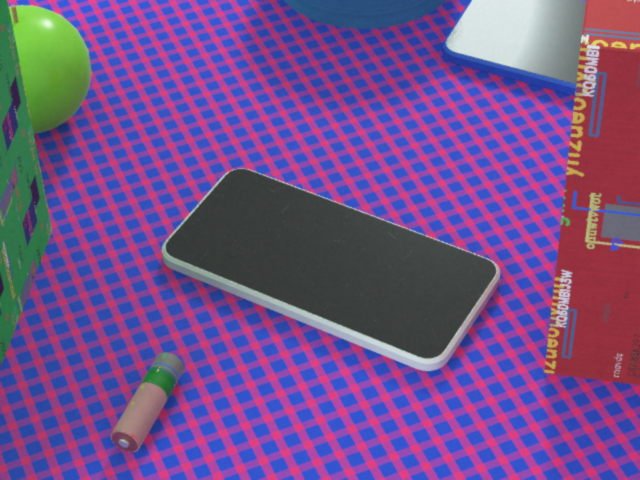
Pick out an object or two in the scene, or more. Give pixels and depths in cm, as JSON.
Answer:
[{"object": "battery", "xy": [147, 402], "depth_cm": 75.2}]

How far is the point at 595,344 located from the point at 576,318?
0.73 inches

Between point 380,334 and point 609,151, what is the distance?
0.538ft

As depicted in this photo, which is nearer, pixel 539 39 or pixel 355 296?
pixel 355 296

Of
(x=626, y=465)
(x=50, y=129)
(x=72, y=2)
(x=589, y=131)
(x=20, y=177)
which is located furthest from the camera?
(x=72, y=2)

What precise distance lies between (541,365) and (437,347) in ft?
0.163

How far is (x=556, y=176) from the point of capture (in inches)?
34.33

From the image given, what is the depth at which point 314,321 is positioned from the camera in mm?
796

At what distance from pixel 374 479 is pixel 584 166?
0.555 feet

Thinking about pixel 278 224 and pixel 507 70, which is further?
pixel 507 70

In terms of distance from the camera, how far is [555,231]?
84.3 cm

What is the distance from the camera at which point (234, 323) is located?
804 mm

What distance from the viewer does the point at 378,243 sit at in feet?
2.718

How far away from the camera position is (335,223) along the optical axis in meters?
0.839

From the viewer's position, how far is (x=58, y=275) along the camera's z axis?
0.829 m

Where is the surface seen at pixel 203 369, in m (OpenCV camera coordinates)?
(-0.055, 0.061, 0.783)

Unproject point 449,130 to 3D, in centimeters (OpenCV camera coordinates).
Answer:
(7.0, -5.9, 90.0)

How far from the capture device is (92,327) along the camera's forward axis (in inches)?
31.66
